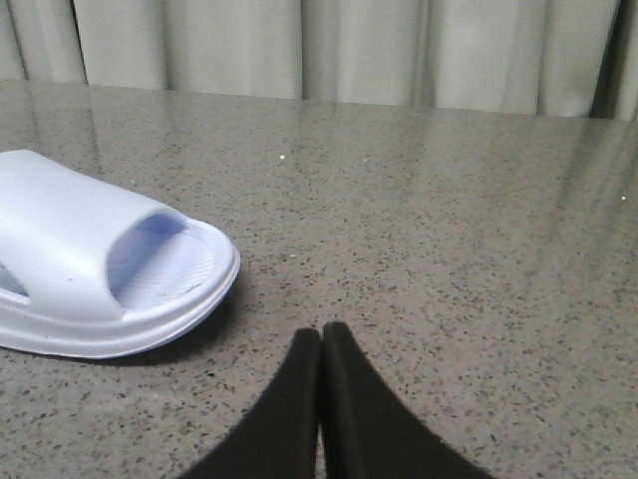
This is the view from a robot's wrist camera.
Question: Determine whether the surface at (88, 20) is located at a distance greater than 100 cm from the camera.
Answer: no

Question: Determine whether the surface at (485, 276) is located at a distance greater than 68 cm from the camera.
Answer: no

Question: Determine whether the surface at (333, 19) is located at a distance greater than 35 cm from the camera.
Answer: yes

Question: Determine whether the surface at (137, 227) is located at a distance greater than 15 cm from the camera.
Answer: yes

